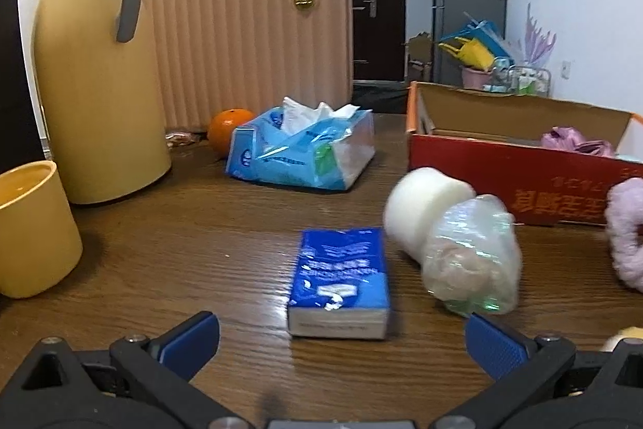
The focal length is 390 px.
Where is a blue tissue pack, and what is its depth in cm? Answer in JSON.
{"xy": [340, 283], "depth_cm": 20.6}
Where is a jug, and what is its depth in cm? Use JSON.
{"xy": [97, 55], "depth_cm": 28.1}
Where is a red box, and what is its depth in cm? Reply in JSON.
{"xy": [553, 179], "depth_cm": 27.4}
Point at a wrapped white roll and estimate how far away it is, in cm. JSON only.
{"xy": [449, 231], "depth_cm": 20.3}
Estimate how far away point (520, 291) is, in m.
0.23
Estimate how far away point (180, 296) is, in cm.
23.4
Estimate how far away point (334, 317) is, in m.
0.20
